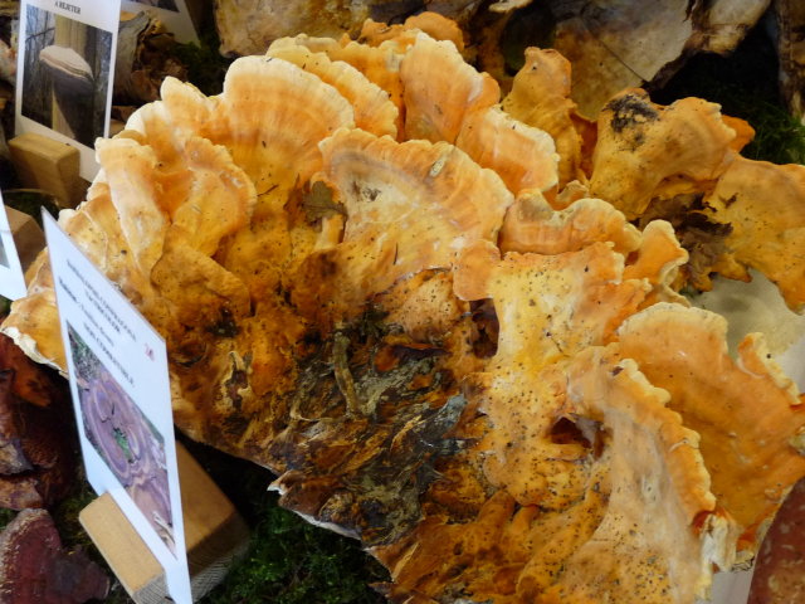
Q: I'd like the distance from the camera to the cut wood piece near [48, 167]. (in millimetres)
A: Its depth is about 555 millimetres.
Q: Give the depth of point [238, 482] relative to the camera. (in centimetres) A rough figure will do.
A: 49 centimetres, roughly.
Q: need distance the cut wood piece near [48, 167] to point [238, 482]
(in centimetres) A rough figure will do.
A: Around 19 centimetres, point to point.
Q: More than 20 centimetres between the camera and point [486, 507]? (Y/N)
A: Y.
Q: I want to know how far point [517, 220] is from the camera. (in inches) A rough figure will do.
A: Somewhere near 15 inches.
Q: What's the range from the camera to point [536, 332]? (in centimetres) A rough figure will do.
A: Close to 38 centimetres.
